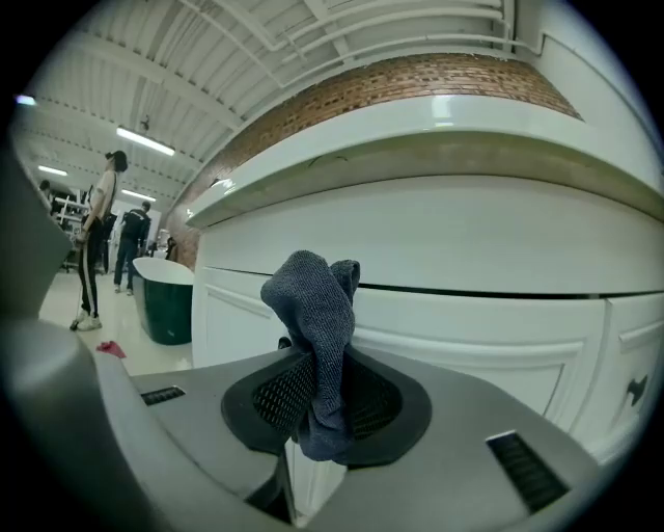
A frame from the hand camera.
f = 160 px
Q1. Give me the range from the camera to pixel 438,256. Give it in centimetres. Leave out the unit.
A1. 10.6

Q2. What's the camera depth reading for pixel 367,220 (centimetres)? Leave out the unit.
A2. 13.7

Q3. I'd like the distance from the camera to pixel 395,349. Give it in centimetres. Leave out the unit.
A3. 11.2

Q4. Camera distance of the cloth at 319,343 (centimetres)? Leave out the unit.
A4. 8.8

Q5. Pixel 253,366 — depth (centimetres)? Leave out the unit.
A5. 6.5

Q6. Distance of pixel 444,145 from the lens (centimetres)? Leave out the unit.
A6. 8.5

Q7. Depth estimate for pixel 213,324, please. Give it in centimetres. Leave out the unit.
A7. 26.3

Q8. Find the distance between pixel 446,171 and the camera. Give it in centimetres. Leave out the unit.
A8. 10.5

